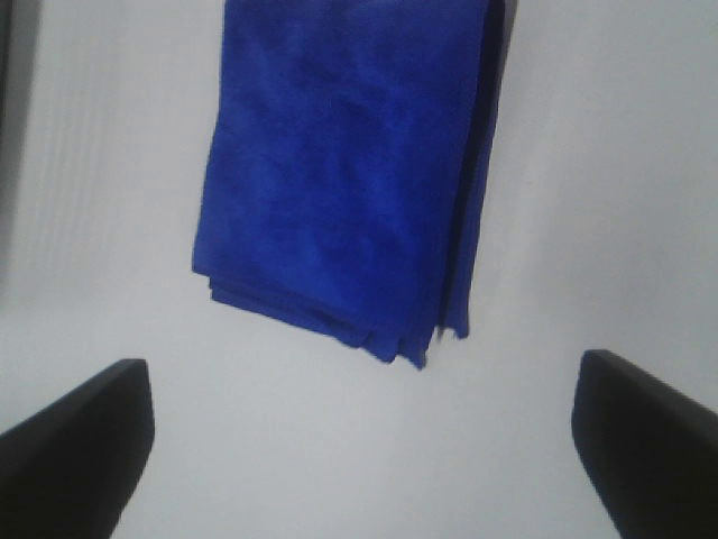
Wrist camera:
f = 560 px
How far off is the surface at (565, 402) from whoever took this picture?
A. 47.0 centimeters B. 84.3 centimeters C. 26.2 centimeters D. 14.6 centimeters
C.
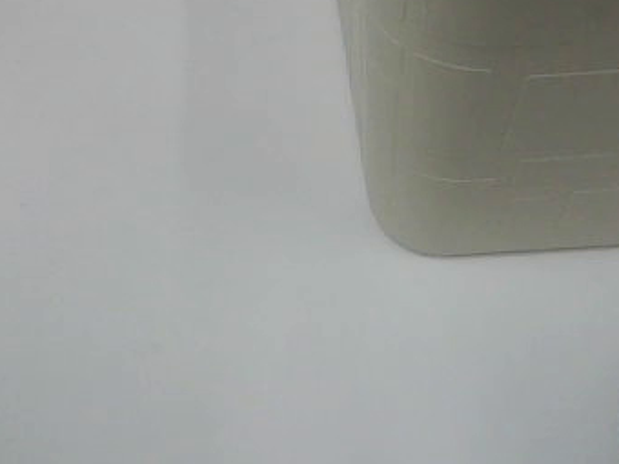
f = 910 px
How far off is the surface at (559, 24) from whoever took this picture?
A. 58.6 centimeters B. 14.1 centimeters C. 119.6 centimeters D. 28.8 centimeters
D.
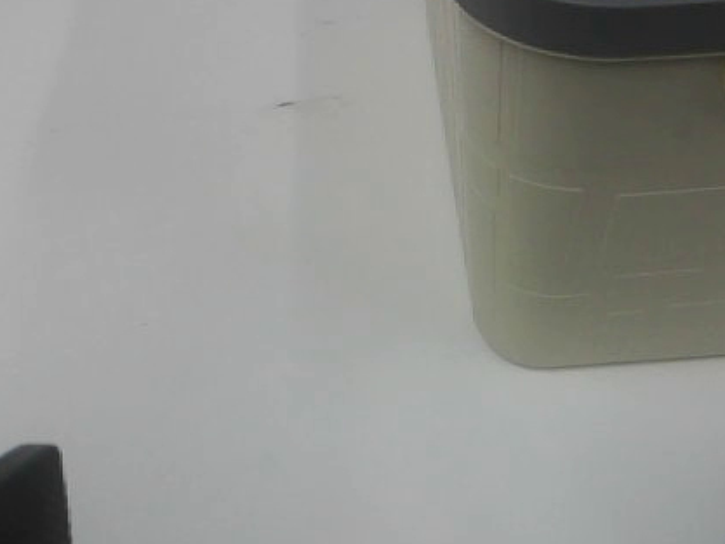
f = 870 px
How far off is the surface at (178, 325) from whoever took this picture?
A. 44.5 centimeters B. 22.6 centimeters
A.
